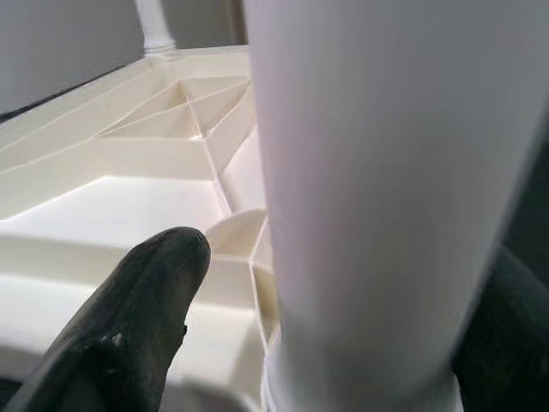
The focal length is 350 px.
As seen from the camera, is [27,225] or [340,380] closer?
[340,380]

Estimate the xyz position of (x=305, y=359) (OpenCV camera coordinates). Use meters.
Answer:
(0.006, 0.030, 0.065)

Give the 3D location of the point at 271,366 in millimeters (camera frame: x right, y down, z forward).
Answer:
(0, 37, 78)

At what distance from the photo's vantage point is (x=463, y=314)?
0.198 feet

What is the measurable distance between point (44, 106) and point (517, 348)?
0.41 meters

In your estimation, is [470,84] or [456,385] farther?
[456,385]

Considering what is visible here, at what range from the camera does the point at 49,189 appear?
0.25 m

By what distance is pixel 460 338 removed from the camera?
0.06 meters

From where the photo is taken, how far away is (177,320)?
74 millimetres

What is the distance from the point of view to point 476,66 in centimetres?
4.5

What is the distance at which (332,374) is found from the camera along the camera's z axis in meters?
0.06

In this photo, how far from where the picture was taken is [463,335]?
63mm

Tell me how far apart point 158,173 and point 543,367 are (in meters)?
0.24

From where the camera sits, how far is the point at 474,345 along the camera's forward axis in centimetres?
6.1

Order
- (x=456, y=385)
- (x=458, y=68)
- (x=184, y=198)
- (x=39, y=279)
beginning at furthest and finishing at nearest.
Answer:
(x=184, y=198), (x=39, y=279), (x=456, y=385), (x=458, y=68)

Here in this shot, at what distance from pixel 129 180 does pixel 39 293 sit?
0.379ft

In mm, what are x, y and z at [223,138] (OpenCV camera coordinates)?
(-40, -51, 272)

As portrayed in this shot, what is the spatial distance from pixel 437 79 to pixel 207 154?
0.684 feet

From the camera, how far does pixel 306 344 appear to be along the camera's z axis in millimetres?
64

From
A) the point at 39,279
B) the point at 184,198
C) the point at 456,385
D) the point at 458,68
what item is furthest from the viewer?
the point at 184,198

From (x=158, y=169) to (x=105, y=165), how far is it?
4.4cm

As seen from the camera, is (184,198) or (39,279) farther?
(184,198)

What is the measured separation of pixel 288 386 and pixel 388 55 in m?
0.06
